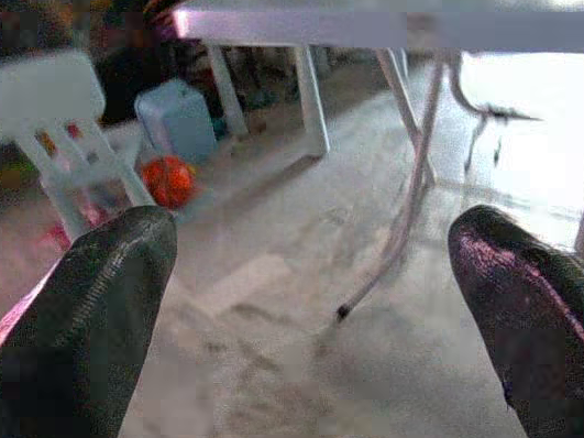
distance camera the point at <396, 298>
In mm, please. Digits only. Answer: 1075
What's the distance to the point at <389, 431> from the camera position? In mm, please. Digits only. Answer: 860
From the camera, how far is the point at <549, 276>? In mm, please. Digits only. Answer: 70
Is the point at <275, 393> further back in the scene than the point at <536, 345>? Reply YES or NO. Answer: YES
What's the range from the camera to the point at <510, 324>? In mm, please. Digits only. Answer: 78
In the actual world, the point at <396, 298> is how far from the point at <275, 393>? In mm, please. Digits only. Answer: 355
